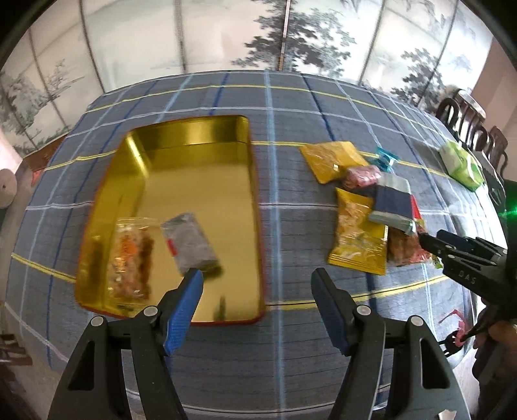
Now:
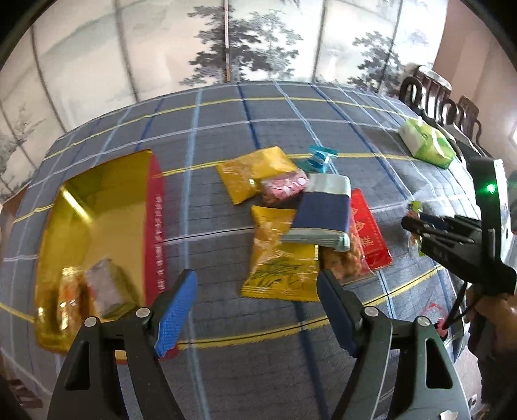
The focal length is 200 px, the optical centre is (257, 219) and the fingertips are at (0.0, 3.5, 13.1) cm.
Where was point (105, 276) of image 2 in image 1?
[191, 230]
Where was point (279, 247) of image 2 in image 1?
[359, 225]
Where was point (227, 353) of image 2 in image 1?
[311, 316]
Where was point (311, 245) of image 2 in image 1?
[383, 228]
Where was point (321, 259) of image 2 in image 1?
[389, 240]
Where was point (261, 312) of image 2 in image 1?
[341, 279]
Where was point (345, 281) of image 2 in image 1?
[403, 262]
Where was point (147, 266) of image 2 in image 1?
[257, 225]
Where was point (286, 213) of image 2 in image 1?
[363, 199]
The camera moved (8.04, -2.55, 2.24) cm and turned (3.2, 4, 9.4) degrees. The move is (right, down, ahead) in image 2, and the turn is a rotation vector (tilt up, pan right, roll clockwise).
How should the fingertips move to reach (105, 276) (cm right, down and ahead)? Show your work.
Same point in image 1: (191, 230)
Lens distortion: too large to triangulate
Estimated depth ≈ 14.6 cm
Right of the camera ≈ -14.8 cm
Down from the camera ≈ 5.5 cm
From the fingertips = (right, down, depth) - fingertips = (-14.8, 5.5, 14.6) - (0.0, 3.5, 13.1) = (-14.8, 2.0, 1.5) cm
Between the fingers? no
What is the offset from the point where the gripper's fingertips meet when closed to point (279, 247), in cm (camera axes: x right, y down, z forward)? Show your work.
Same point in image 1: (359, 225)
Lens distortion: too large to triangulate
Estimated depth ≈ 18.2 cm
Right of the camera = (x - centre x) * depth / focal length = (279 - 257) * 18.2 / 200 = 2.0 cm
Down from the camera = (y - centre y) * depth / focal length = (247 - 219) * 18.2 / 200 = 2.5 cm
From the fingertips = (right, down, depth) - fingertips = (2.0, 2.5, 18.2) - (0.0, 3.5, 13.1) = (2.0, -1.0, 5.1) cm
Between the fingers? no
